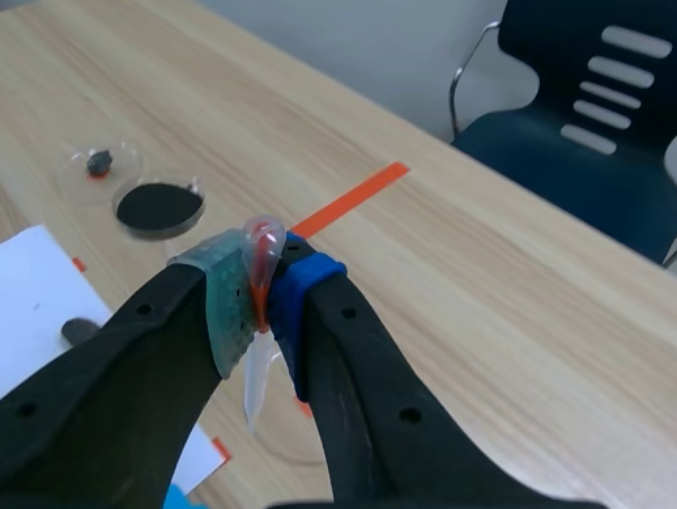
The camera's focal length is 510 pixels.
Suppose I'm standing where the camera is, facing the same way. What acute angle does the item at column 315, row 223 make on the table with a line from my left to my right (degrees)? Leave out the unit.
44
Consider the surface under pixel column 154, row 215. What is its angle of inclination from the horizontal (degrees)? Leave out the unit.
4
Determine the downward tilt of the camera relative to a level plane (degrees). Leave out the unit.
50
